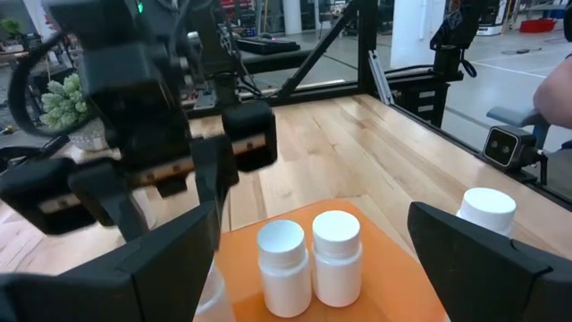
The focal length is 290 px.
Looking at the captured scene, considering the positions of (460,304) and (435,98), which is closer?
(460,304)

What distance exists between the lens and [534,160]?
1.189 ft

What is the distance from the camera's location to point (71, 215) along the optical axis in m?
0.211

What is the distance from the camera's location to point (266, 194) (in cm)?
39.8

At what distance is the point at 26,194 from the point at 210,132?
0.442 metres

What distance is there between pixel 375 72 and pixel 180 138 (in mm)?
612

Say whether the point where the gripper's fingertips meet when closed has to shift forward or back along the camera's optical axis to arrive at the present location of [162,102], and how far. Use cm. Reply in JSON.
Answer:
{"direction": "forward", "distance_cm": 9.0}

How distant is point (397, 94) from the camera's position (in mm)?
770

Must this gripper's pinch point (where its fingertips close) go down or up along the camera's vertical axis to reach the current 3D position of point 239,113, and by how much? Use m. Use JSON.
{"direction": "up", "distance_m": 0.060}

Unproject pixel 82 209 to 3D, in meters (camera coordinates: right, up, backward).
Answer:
(-0.153, -0.034, -0.213)

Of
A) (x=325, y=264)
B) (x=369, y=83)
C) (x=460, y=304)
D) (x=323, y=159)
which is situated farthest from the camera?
(x=369, y=83)

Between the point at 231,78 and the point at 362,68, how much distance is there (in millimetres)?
330

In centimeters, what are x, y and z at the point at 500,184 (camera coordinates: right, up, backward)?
(27.2, -2.6, -36.6)

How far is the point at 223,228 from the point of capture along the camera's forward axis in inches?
13.63

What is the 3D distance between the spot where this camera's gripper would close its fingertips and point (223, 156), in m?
0.116

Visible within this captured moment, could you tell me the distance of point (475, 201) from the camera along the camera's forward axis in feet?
0.776

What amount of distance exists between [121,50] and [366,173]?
33.9 cm

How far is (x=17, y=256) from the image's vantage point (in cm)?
32.7

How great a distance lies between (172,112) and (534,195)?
15.95 inches

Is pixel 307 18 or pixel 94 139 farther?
pixel 307 18

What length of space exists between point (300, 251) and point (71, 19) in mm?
207

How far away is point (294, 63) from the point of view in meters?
1.088

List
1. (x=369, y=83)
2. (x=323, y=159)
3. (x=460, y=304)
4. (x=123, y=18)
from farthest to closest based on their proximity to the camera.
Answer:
(x=369, y=83)
(x=323, y=159)
(x=123, y=18)
(x=460, y=304)

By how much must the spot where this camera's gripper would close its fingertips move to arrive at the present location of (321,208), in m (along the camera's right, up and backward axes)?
(0.030, -0.036, -0.250)

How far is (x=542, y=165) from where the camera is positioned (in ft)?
1.182

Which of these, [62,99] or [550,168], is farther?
[62,99]

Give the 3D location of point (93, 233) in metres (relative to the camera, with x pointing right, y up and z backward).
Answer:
(-0.240, -0.085, -0.352)
